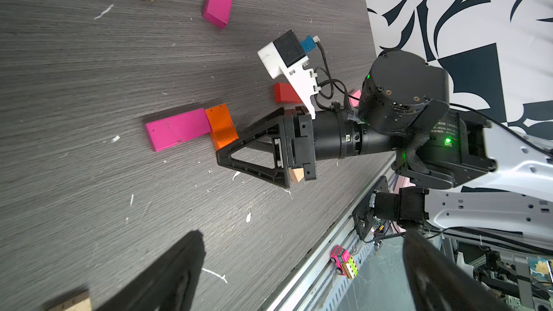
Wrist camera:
Tell me how much farther the gripper must advance to line up with the magenta block at (170, 131). A rough figure will do. Write numbers in words. five inches
Tell me how much farther the gripper must advance to line up with the orange block at (223, 134). A rough figure will do. Write numbers in words. six inches
How big is the sideways gap from the hand to the orange block at (223, 134), and which way? A rough figure will do. Write numbers in words. four inches to the left
